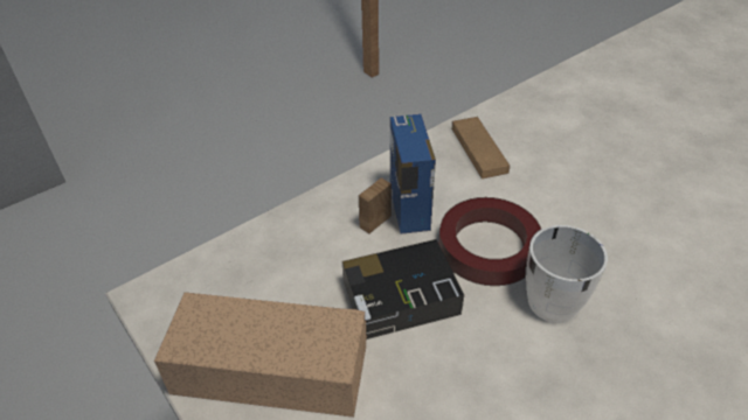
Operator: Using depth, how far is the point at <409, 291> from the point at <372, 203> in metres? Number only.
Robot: 0.12
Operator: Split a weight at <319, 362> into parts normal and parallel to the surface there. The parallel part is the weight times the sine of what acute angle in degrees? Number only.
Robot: 0
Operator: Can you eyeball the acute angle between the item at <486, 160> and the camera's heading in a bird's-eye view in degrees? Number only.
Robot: 15
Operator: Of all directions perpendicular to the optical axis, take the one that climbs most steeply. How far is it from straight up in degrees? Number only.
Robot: 45
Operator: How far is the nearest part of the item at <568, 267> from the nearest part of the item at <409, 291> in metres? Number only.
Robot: 0.06
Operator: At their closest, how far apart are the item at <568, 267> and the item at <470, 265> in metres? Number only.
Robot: 0.01
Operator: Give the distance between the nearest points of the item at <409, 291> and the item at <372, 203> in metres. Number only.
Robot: 0.06
